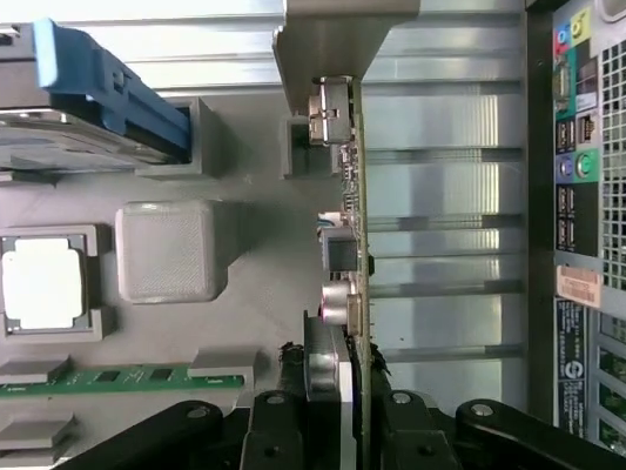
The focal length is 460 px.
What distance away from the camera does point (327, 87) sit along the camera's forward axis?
0.373 ft

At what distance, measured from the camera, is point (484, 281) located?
280 millimetres

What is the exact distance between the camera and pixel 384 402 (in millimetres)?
108

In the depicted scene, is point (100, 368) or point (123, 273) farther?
point (100, 368)

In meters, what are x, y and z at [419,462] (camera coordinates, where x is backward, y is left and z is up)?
(-0.081, -0.019, -0.040)

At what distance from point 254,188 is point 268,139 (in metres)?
0.030

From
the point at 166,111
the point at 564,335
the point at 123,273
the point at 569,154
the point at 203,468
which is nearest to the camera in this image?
the point at 203,468

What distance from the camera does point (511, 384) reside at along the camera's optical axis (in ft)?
0.931

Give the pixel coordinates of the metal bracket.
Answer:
(335, 7)

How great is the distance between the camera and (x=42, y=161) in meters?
0.205

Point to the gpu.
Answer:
(355, 207)

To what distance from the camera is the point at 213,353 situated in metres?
0.273

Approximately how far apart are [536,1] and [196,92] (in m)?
0.194

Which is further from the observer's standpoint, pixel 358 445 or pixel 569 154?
pixel 569 154

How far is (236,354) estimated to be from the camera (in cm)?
27.2

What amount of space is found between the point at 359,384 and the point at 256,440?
1.44 inches

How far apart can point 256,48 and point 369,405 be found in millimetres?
221

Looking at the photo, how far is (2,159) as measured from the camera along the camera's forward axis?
190 mm

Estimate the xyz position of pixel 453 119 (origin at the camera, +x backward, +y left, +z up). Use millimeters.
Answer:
(-273, -84, 69)
